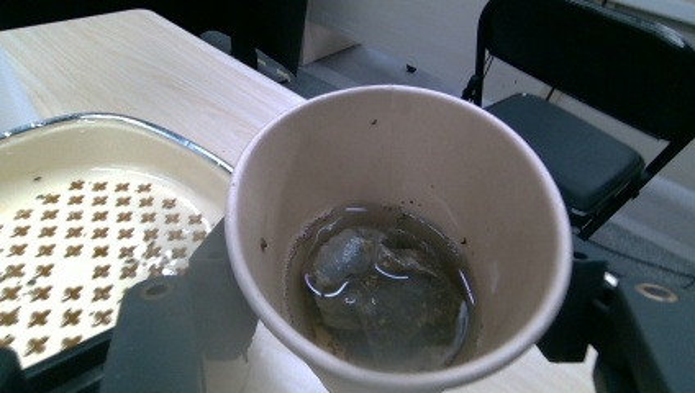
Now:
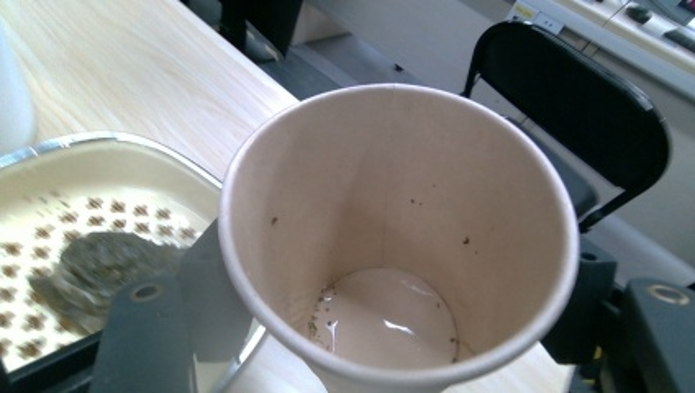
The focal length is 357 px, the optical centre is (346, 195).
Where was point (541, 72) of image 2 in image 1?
[553, 33]
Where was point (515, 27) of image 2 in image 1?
out of view
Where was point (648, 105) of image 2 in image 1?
[679, 42]
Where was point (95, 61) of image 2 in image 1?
[102, 86]
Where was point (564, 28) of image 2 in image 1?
out of view
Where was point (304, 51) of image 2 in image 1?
[314, 69]
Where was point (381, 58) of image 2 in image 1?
[391, 62]
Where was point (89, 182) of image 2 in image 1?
[72, 164]
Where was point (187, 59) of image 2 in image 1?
[188, 73]
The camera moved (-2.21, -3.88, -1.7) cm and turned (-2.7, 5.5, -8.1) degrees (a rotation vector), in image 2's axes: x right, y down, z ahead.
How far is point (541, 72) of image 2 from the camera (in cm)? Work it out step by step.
Same point in image 1: (553, 33)
Lens distortion: small
Without the rotation = (553, 33) rotated by (2.7, -5.5, 8.1) degrees = (534, 49)
Parallax in y = 49 - 72 = -23 px
Pixels from centre = 49 - 195 = -146 px
Depth = (focal length * move down - pixels from centre * move ahead) / parallax = (357 * (-3.88) - (-146) * (-1.7)) / (-23) = (-1385.16 - 248.2) / (-23) = -1633.36 / (-23) = 71.0 cm
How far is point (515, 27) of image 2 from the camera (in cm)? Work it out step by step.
Same point in image 1: out of view, so can't triangulate
Depth ~ 68.6 cm
